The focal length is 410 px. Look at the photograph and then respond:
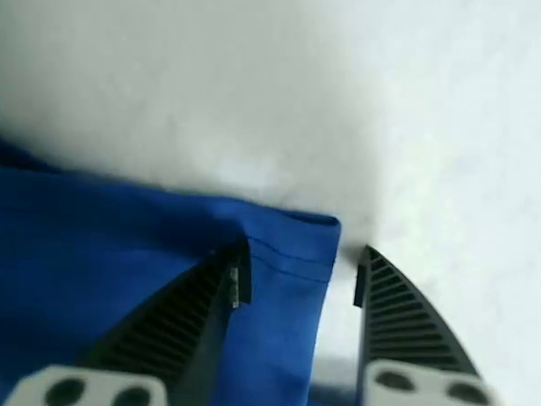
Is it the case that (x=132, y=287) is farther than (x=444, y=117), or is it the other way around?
(x=132, y=287)

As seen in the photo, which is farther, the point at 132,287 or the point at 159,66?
the point at 132,287

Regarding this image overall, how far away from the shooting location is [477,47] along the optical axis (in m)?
0.091

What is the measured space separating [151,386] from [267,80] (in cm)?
7.0

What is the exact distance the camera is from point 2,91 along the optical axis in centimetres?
10.2

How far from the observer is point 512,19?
0.289ft

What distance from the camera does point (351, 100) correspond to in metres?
0.098

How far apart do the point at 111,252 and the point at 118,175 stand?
0.098 feet

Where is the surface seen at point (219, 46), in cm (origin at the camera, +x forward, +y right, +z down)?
(9.4, -1.2, -3.6)

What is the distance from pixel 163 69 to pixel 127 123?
17mm

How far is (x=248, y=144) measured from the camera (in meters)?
0.105

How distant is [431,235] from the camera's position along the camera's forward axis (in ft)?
0.379

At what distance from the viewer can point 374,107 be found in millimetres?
99

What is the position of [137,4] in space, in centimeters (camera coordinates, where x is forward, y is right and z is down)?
(9.0, -2.9, -4.4)

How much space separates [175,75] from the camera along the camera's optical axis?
9.7cm

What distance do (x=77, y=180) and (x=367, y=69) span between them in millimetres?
83

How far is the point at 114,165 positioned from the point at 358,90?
0.066 meters

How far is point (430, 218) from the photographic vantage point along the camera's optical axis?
11.3cm

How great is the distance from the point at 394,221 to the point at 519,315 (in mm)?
55

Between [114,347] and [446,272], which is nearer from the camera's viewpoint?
[114,347]

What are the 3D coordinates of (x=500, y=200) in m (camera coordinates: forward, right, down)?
(0.109, 0.061, -0.001)
